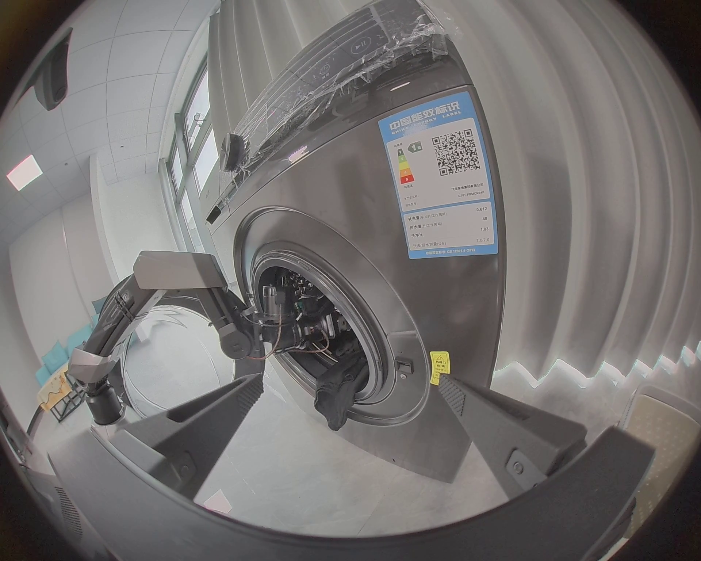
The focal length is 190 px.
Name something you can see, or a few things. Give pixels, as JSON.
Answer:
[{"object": "ceiling", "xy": [131, 51]}]

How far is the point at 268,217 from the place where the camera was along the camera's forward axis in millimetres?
244

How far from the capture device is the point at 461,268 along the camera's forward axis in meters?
0.128

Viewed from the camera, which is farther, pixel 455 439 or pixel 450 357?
pixel 455 439

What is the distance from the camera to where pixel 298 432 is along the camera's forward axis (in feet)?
1.856

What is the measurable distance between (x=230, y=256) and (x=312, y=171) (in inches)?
12.91

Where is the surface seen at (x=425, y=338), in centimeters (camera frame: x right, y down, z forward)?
(7.1, 5.6, 17.2)

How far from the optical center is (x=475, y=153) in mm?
91

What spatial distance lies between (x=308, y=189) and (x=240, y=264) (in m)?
0.291

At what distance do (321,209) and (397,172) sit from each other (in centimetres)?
8.5

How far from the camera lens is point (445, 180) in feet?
0.357

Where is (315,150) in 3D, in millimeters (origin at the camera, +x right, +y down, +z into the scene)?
(-32, -119, 152)

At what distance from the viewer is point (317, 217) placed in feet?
0.615

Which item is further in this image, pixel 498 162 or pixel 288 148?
pixel 288 148

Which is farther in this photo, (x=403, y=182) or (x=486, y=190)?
(x=403, y=182)

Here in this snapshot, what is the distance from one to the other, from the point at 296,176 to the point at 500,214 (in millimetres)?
184

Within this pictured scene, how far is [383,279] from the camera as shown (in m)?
0.176

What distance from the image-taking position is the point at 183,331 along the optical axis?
32.4cm
